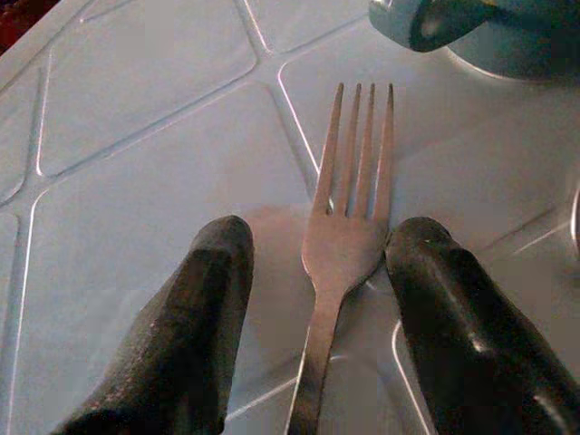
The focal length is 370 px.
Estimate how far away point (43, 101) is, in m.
0.169
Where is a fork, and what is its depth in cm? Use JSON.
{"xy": [343, 245], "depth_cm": 10.2}
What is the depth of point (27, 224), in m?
0.136
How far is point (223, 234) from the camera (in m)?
0.098
